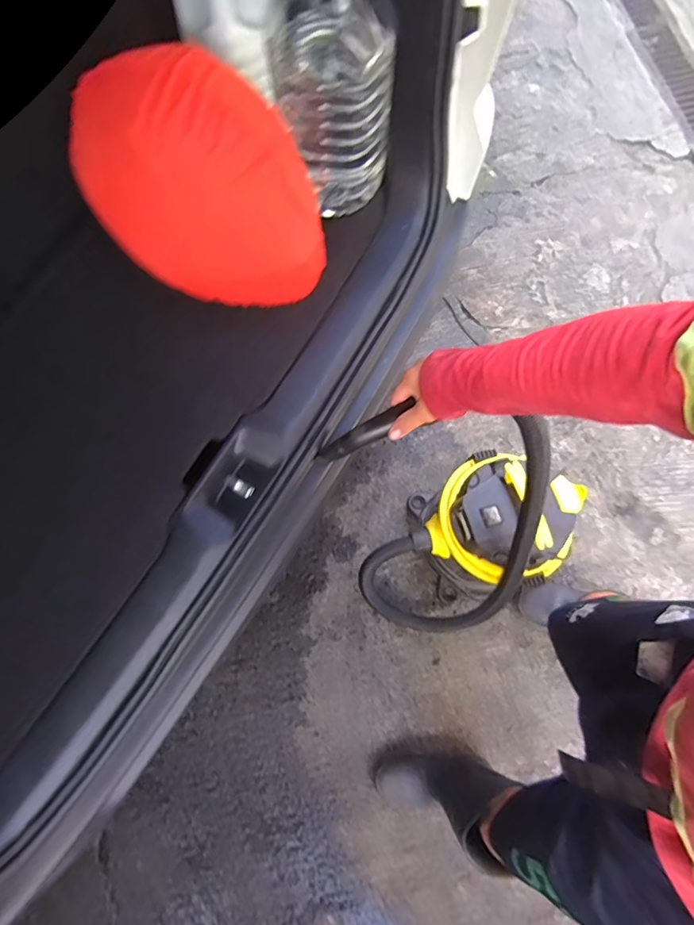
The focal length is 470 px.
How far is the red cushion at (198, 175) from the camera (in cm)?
63.4
